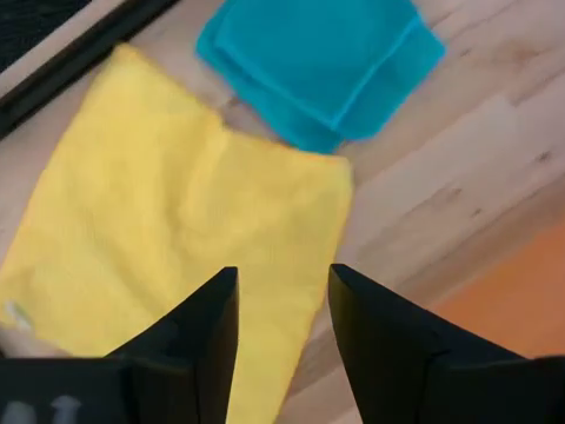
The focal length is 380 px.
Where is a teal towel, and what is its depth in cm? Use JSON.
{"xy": [319, 59], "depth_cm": 32.0}
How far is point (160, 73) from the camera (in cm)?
34.0
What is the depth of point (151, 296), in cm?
35.3
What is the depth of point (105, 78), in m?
0.341
